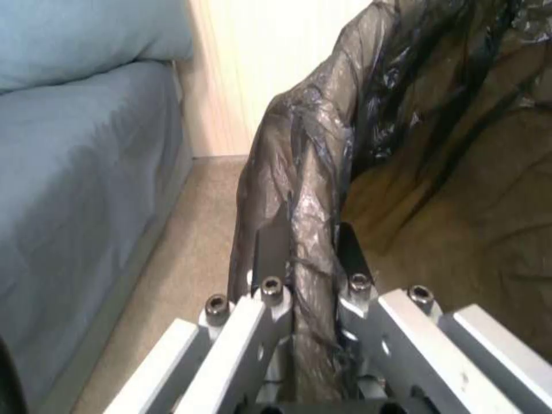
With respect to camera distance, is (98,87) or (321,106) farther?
(98,87)

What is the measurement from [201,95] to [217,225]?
30.1 centimetres

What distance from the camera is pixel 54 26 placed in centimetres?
57.7

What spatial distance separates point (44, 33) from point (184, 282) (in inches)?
19.27

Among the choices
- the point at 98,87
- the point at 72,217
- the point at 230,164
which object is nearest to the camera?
the point at 72,217

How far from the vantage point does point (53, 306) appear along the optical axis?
409 millimetres

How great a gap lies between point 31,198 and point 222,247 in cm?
39.3

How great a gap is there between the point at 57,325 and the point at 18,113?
0.356m

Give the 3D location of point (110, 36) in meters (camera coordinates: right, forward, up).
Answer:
(-0.356, 0.611, 0.286)

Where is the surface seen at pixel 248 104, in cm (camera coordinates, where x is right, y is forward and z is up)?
(-7.4, 83.8, 23.5)

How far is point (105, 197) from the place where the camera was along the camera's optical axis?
51.1cm

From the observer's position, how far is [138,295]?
65.3 centimetres

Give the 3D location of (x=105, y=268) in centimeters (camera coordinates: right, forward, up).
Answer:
(-30.5, 51.0, -7.9)

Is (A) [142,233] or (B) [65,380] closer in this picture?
(B) [65,380]

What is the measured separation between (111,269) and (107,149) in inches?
6.61

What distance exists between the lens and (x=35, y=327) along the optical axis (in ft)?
1.248

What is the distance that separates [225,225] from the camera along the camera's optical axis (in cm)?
75.8

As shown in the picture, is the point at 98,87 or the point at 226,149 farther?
the point at 226,149

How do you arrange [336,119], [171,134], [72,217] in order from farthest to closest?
[171,134] > [72,217] > [336,119]

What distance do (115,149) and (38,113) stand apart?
0.163m

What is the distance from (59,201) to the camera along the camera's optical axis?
42.4 centimetres

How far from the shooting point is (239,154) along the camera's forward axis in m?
0.938

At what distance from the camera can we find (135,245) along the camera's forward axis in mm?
603
